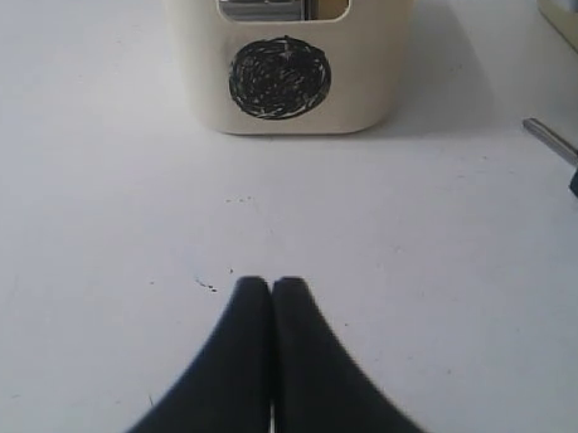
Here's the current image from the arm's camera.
> In terms of depth, which comes first from the camera: pixel [142, 68] or pixel [1, 242]?
pixel [1, 242]
> Between pixel [306, 312] and pixel [485, 409], which is at greater depth?
pixel [485, 409]
> distance from pixel [142, 68] to pixel [91, 262] (m)? Just the number.
0.235
> Give the depth of pixel [325, 256] relative to the camera. Give it in m. Just the number.
0.349
> Camera-wise, pixel [91, 412] or pixel [91, 262], which is closer?
pixel [91, 412]
